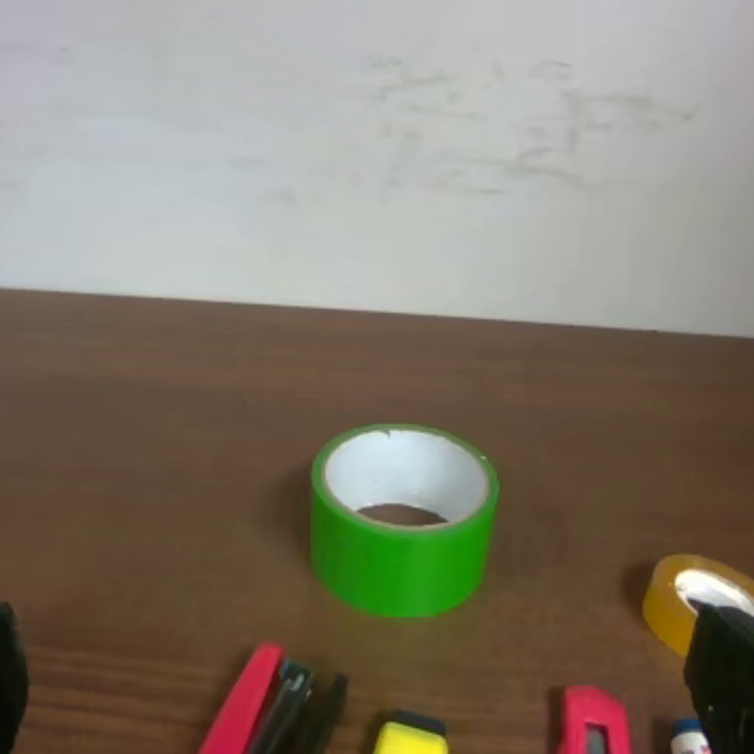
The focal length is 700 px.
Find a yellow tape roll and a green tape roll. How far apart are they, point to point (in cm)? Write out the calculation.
Yellow tape roll: at (695, 577), depth ≈ 32.7 cm
Green tape roll: at (399, 568), depth ≈ 30.3 cm
Gap in the image plane ≈ 14.2 cm
Depth gap = 32.7 - 30.3 = 2.4 cm
Total distance = √(gap in the image plane² + depth gap²) = √(14.2² + 2.4²) = 14.4 cm
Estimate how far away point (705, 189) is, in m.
0.570
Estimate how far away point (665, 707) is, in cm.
28.4
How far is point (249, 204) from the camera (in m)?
0.595
